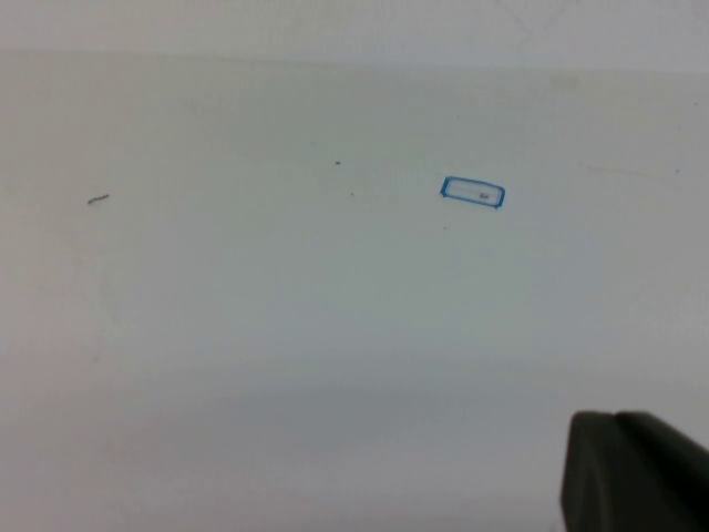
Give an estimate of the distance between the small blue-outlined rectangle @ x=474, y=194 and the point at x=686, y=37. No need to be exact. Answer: Approximately 30 cm
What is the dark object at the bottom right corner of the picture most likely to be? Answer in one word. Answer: Gripper
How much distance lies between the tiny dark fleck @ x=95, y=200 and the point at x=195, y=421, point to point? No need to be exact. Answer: Approximately 18 cm
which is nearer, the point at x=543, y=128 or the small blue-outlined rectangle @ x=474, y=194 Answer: The small blue-outlined rectangle @ x=474, y=194
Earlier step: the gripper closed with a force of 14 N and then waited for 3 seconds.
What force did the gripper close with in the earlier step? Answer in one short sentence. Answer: The gripper closed with a force of 14 N.
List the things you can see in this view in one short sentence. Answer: There is a pale surface with a small blue-outlined rectangle, a few dark flecks, and a dark gripper part.
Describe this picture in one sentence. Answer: A mostly empty, pale surface has a small blue-outlined shape and some scattered dark specks on it, with a dark part of the gripper showing in the bottom right corner.
